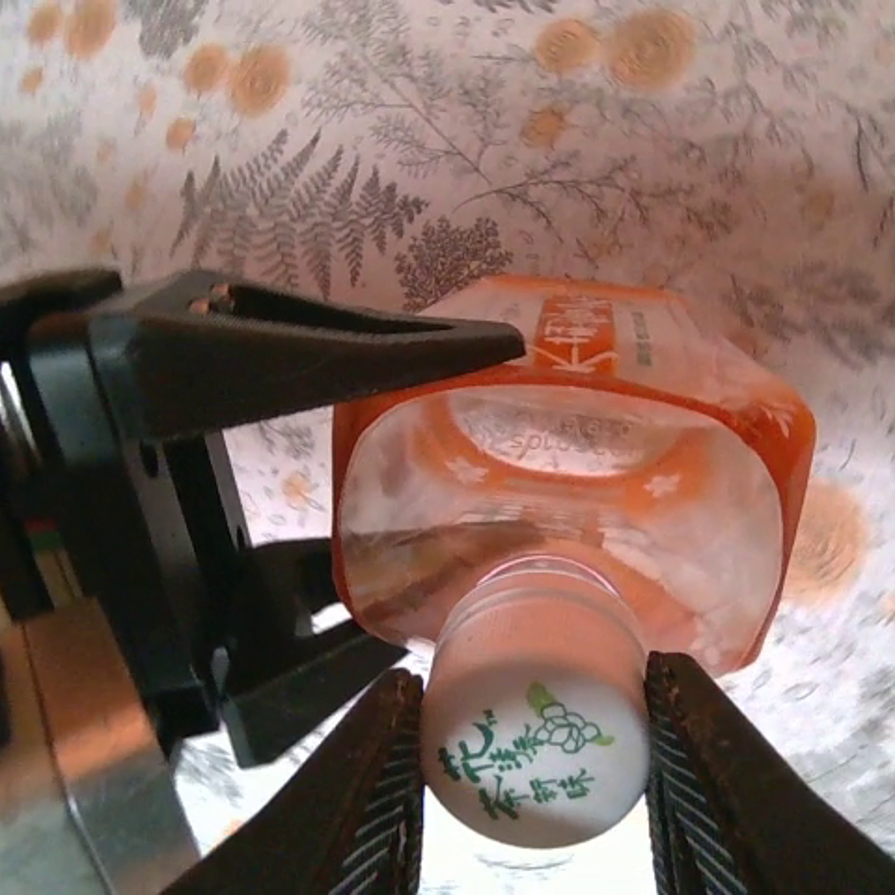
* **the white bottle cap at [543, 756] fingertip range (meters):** 0.009
